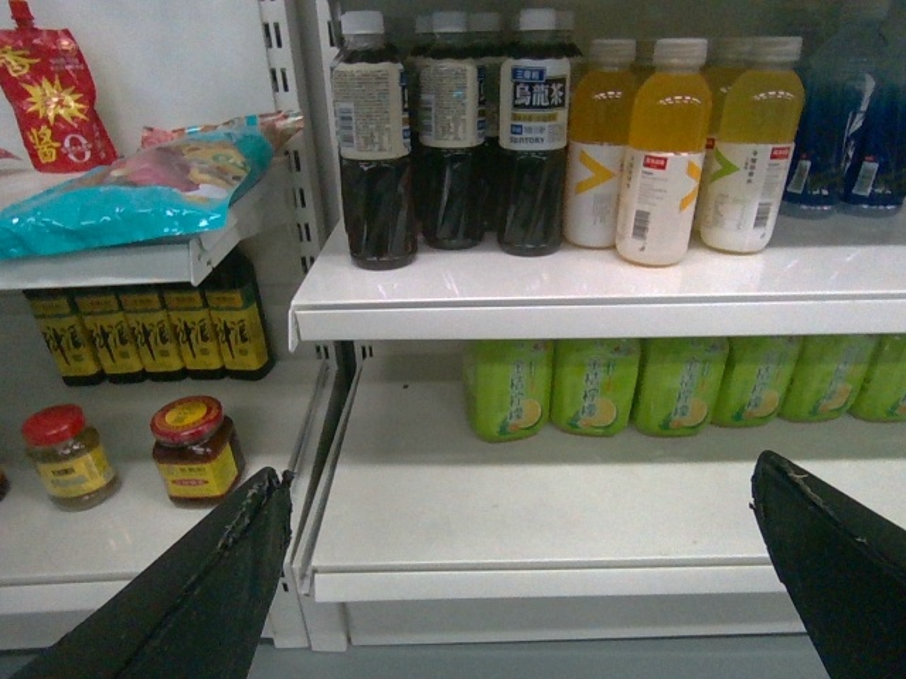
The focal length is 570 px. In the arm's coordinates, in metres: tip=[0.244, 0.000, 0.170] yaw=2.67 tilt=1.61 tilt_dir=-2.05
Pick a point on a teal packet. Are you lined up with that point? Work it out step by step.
Teal packet: at (128, 190)
Where the gripper would land if lowered vertically: below the picture
Error right in the picture ≈ -0.259 m
Error up in the picture ≈ 0.361 m
Picture right, in the arm's axes = (cos(yaw), sin(yaw)) = (cos(2.67), sin(2.67)) = (-0.891, 0.454)
Picture up, in the arm's axes = (-sin(yaw), cos(yaw)) = (-0.454, -0.891)
Move = error right × picture right + error up × picture up = -0.259 × (-0.891, 0.454) + 0.361 × (-0.454, -0.891) = (0.067, -0.439) m
New position = tip + move = (0.244, 0.000) + (0.067, -0.439) = (0.311, -0.439) m
Length of the move = √(0.067² + (-0.439)²) = 0.444 m
Lined up (within 0.02 m)? 0.444 ≥ 0.02, so no
